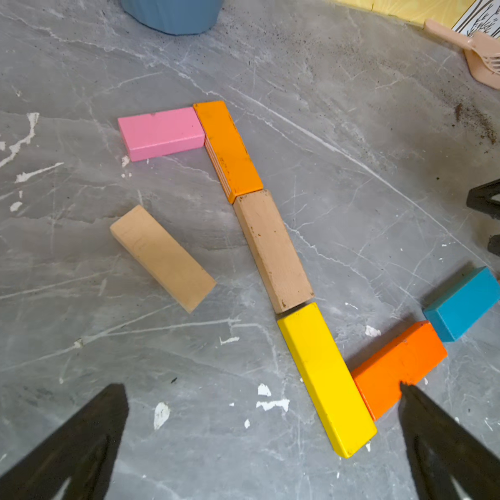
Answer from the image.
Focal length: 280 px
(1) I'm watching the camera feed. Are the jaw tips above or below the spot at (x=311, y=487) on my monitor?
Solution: In the image, the jaw tips are above the spot at (x=311, y=487).
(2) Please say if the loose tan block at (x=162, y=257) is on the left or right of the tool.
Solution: For the loose tan block at (x=162, y=257), it's left.
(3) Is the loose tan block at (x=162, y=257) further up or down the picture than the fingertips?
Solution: The loose tan block at (x=162, y=257) is further up in the picture.
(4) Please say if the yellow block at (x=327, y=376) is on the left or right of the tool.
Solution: For the yellow block at (x=327, y=376), it's right.
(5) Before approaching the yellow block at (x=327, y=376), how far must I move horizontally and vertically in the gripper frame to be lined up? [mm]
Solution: It's 48 millimetres to the right and 75 millimetres down.
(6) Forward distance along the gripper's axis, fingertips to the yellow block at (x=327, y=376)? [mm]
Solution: About 69 millimetres.
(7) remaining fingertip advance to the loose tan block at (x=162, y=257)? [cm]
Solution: 9.9 centimetres.
